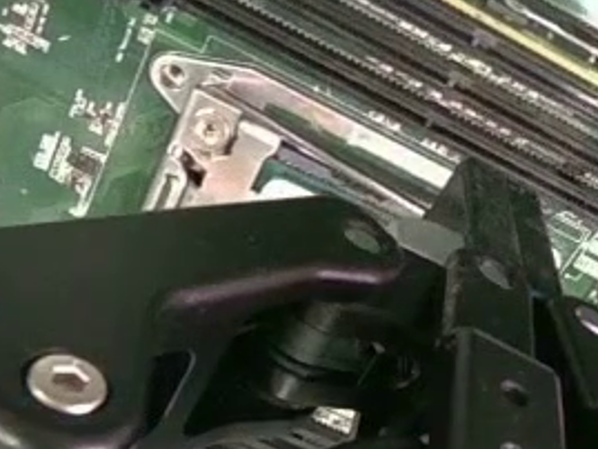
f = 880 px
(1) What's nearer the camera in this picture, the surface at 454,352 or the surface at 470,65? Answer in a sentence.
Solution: Out of the surface at 454,352 and the surface at 470,65, closest to the camera is the surface at 454,352.
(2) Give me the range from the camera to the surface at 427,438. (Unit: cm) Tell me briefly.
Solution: The surface at 427,438 sits 8.7 cm from the camera.
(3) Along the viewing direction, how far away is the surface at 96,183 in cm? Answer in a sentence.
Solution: The distance from the camera to the surface at 96,183 is 21.8 cm.
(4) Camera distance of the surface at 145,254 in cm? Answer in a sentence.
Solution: From the viewpoint of this photo, the surface at 145,254 is 9.2 cm away.
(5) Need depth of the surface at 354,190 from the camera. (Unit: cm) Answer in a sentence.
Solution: Looking through the camera, the surface at 354,190 is about 20.4 cm away.
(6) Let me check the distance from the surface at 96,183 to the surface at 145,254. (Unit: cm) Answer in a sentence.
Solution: In the real scene, the surface at 96,183 and the surface at 145,254 are separated by 13.0 cm, point to point.
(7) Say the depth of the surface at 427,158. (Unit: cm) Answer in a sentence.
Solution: From the lens, the surface at 427,158 is about 19.9 cm away.
